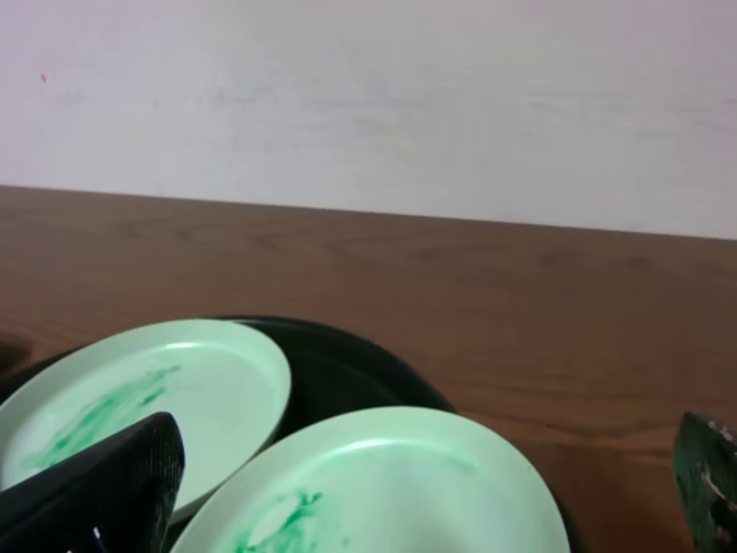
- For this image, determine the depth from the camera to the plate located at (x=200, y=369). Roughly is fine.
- 37cm
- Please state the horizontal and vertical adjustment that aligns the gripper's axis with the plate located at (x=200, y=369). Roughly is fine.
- Left: 16cm, down: 14cm
